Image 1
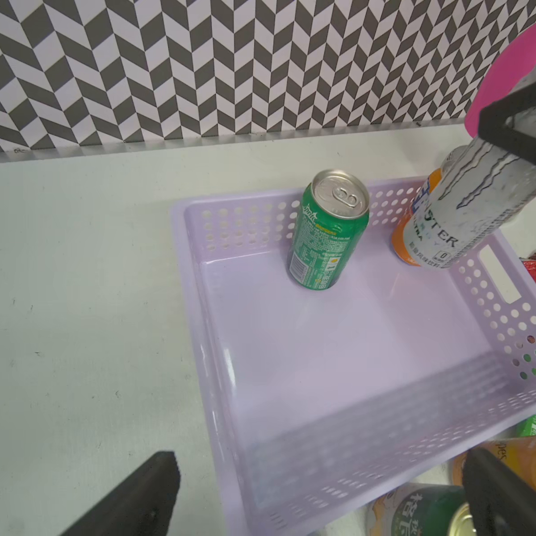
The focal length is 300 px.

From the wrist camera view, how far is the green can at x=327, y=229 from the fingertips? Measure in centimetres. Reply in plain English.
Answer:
The separation between the fingertips and the green can at x=327, y=229 measures 19.5 cm.
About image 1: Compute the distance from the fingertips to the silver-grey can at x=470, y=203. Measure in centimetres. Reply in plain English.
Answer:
The Euclidean distance from the gripper fingertips to the silver-grey can at x=470, y=203 is 20.4 cm.
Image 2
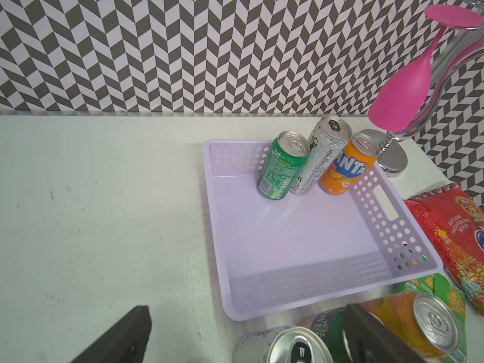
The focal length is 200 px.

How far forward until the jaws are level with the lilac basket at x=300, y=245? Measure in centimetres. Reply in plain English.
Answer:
The fingertips would come level with the lilac basket at x=300, y=245 after a forward move of 22.7 cm.
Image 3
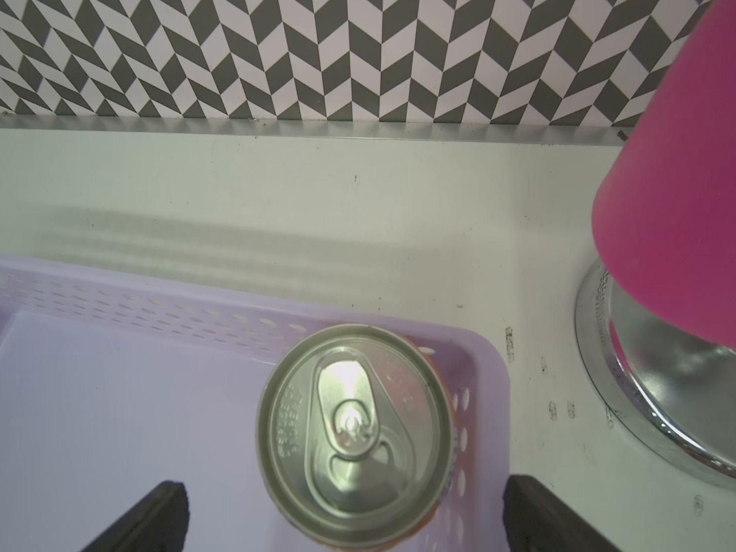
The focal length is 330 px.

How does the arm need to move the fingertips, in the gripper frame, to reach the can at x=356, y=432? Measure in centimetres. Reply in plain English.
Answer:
Getting the fingertips onto the can at x=356, y=432 requires moving 0.4 cm right, 1.6 cm up and 0.6 cm forward.
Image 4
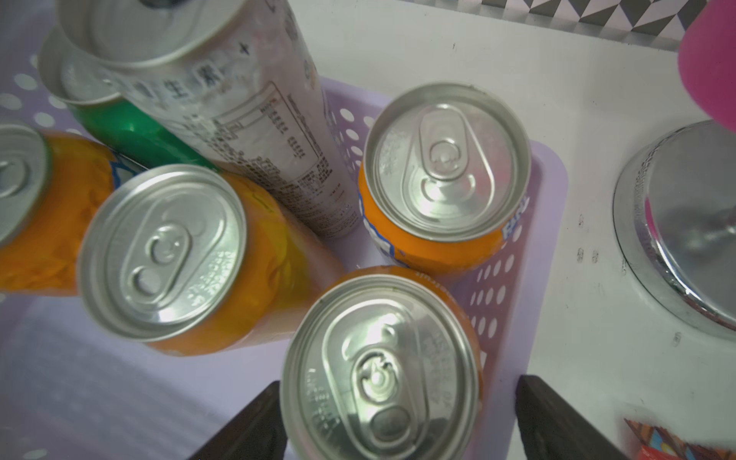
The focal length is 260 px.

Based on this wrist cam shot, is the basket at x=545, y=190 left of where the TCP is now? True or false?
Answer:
False
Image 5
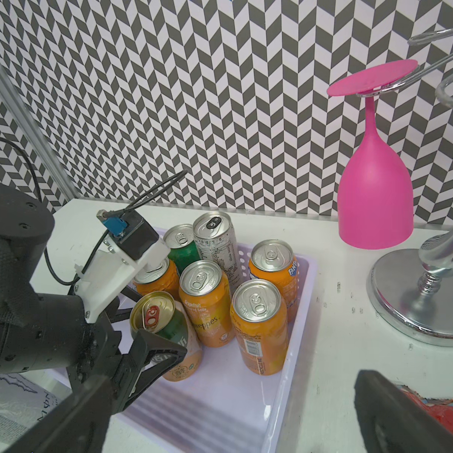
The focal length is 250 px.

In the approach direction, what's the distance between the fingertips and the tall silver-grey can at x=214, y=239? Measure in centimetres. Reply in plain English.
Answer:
The gripper's remaining advance to be level with the tall silver-grey can at x=214, y=239 is 23.1 cm.
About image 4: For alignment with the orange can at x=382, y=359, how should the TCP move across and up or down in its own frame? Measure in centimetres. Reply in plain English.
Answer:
Depth aside, aligning with the orange can at x=382, y=359 needs a move of 0.6 cm left and 2.8 cm up.
